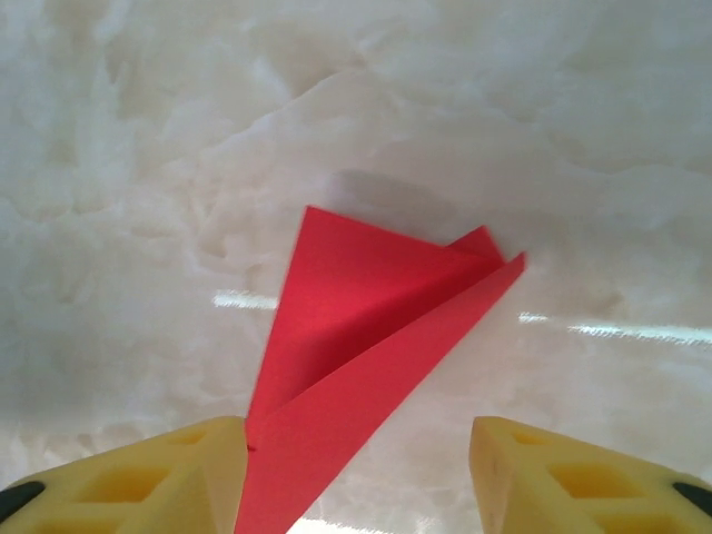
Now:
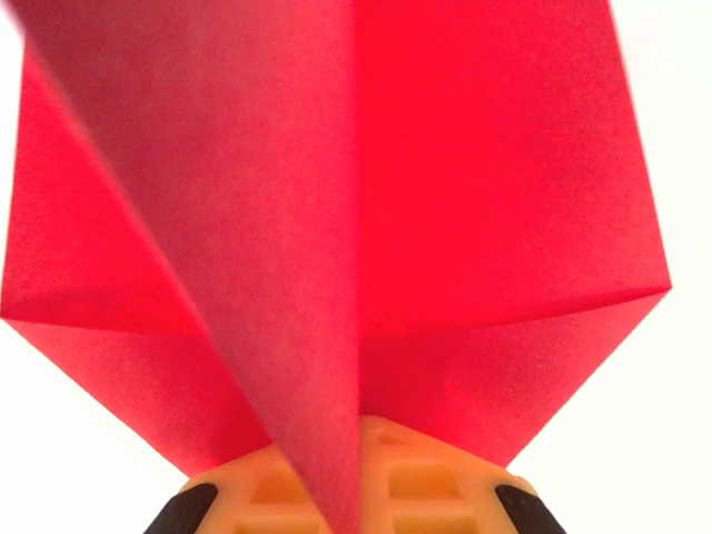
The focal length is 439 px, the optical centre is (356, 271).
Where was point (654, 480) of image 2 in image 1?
out of view
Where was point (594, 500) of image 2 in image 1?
out of view
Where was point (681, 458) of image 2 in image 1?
out of view
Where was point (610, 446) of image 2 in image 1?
out of view
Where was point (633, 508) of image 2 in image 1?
out of view
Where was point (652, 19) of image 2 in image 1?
out of view
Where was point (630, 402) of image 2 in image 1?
out of view
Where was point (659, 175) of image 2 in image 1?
out of view
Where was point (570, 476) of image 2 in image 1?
out of view
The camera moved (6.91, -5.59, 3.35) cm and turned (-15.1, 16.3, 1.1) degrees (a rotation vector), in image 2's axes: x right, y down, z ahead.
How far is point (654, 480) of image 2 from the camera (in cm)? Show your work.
Match in image 1: out of view, so can't triangulate
Depth ≈ 15.4 cm
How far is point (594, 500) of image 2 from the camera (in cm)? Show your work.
Match in image 1: out of view, so can't triangulate
Depth ≈ 15.5 cm
